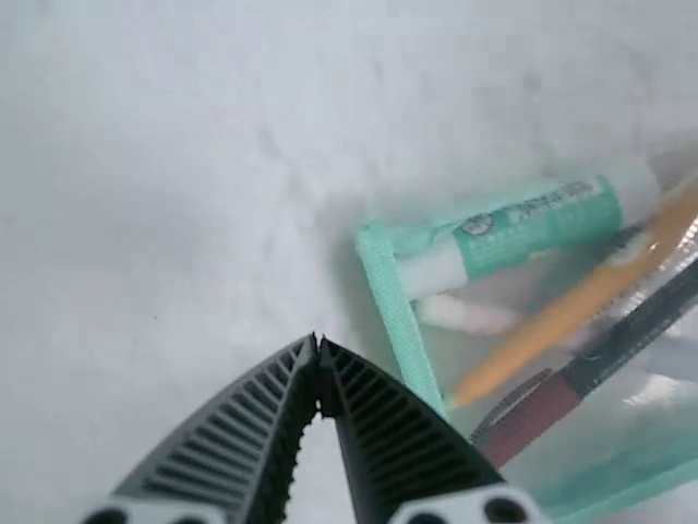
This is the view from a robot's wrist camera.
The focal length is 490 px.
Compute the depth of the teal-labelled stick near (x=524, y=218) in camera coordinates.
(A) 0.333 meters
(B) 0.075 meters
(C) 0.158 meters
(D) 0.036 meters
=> (C)
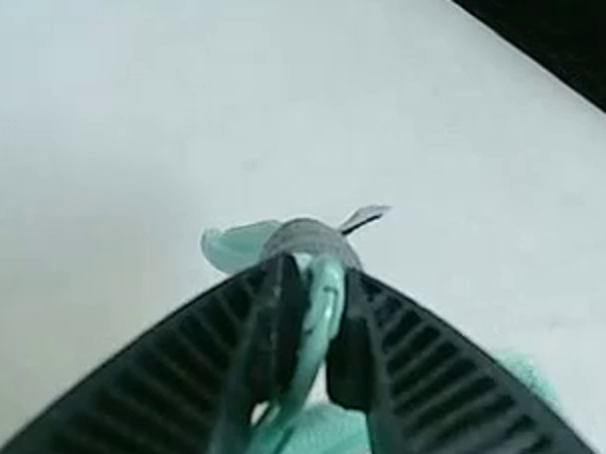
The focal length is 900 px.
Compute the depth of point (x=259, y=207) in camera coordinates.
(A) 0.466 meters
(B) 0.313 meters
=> (B)
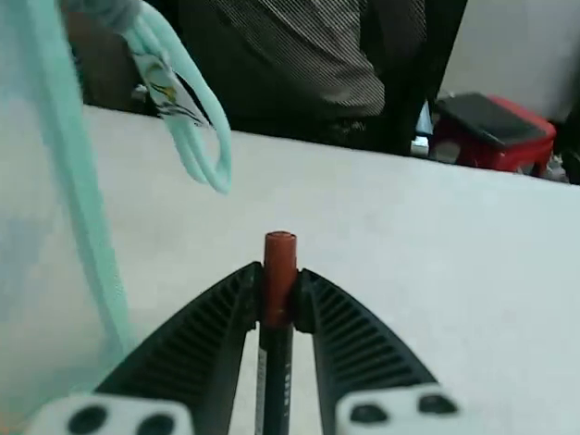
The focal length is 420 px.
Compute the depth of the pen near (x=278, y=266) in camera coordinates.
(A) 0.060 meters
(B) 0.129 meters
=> (B)
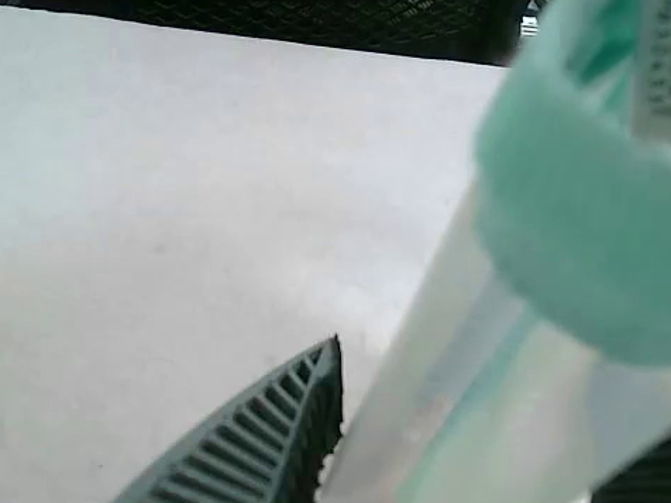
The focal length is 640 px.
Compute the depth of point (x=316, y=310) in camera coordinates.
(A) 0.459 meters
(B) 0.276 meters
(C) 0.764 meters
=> (B)
